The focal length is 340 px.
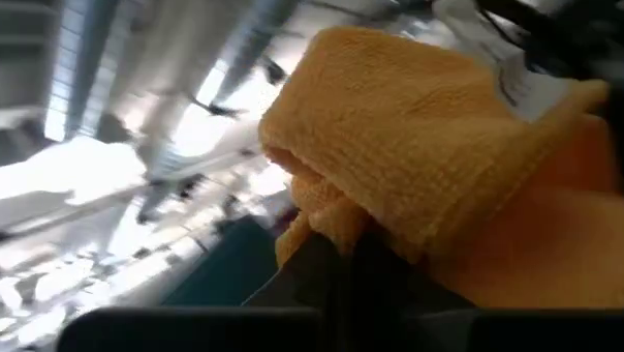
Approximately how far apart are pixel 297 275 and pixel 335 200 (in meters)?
0.034

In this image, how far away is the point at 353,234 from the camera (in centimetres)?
9.2

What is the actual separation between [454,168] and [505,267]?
1.32 inches

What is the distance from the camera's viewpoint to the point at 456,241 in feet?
0.280

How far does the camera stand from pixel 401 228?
3.43 inches

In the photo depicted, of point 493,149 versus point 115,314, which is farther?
point 493,149

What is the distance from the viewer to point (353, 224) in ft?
0.305

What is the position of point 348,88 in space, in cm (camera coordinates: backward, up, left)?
(-10.5, 2.7, -1.1)

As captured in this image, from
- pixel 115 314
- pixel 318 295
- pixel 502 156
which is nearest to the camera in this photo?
pixel 115 314

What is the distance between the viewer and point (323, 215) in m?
0.095

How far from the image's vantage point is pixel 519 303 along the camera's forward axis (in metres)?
0.088

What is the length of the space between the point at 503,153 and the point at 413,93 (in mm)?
31

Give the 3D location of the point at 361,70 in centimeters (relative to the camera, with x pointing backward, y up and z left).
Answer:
(-10.7, 3.4, -1.6)

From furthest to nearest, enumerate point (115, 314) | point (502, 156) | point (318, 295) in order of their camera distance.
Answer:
1. point (502, 156)
2. point (318, 295)
3. point (115, 314)

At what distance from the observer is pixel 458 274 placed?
0.298 ft

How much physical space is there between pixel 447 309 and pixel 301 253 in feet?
0.121

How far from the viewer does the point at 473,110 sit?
99 mm

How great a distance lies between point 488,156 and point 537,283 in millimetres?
39

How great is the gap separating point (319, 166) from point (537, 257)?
6.7 centimetres

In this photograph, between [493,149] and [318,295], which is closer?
[318,295]

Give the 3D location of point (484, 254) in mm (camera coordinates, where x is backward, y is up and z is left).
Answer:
(-92, -22, -48)

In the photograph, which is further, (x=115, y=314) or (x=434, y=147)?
(x=434, y=147)

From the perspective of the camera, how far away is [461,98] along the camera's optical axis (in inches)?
3.97
